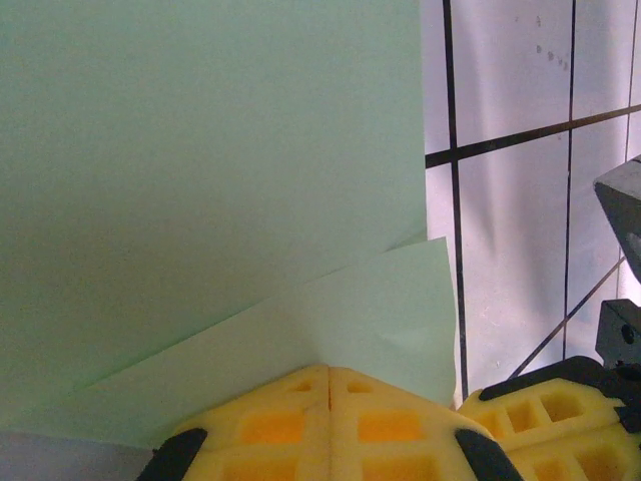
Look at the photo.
Query: In this picture, how far from the camera is the surface at x=509, y=209?
Result: Estimated at 15.0 centimeters.
Query: Where along the depth axis is the surface at x=502, y=149, counting from the camera?
Result: It's 14.1 centimeters away.
Query: I'd like the distance from the camera to the surface at x=570, y=134.
Result: I'd estimate 18.3 centimeters.
Query: Looking at this photo, what's the depth of the surface at x=78, y=398?
Result: Depth: 6.2 centimeters.
Query: Let me know the depth of the surface at x=330, y=350.
Result: 9.6 centimeters, roughly.
